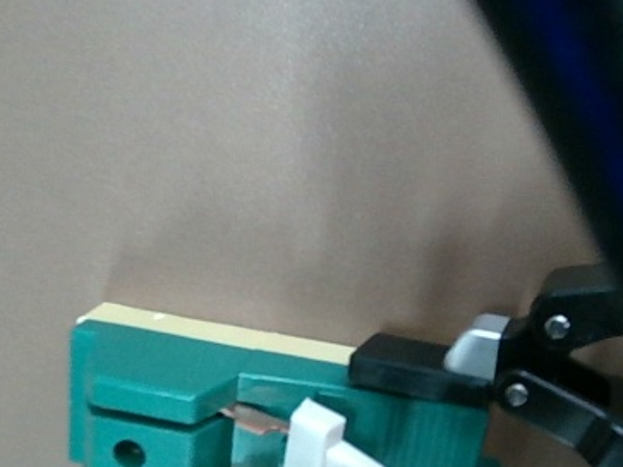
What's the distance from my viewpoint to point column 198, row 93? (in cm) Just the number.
19.0
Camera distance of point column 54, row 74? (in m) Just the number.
0.197
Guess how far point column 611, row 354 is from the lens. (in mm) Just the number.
182
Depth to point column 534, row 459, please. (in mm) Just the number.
193
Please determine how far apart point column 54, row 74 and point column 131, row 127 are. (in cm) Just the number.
2.6
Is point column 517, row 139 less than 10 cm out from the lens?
Nope.
